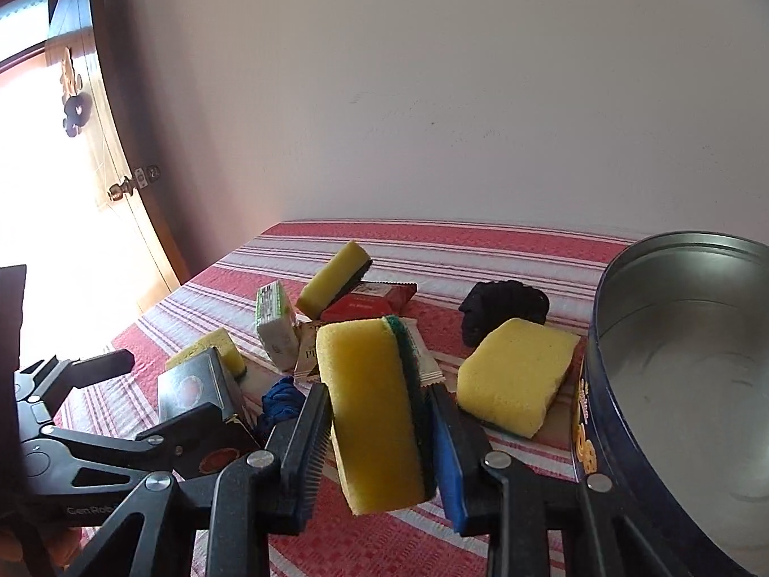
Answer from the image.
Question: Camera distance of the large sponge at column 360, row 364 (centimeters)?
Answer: Roughly 10.5 cm.

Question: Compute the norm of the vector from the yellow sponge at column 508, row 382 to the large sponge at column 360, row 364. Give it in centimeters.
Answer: Roughly 10.2 cm.

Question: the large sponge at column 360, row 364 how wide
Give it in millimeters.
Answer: Roughly 24 mm.

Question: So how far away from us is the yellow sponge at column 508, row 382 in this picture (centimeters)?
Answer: Roughly 17.2 cm.

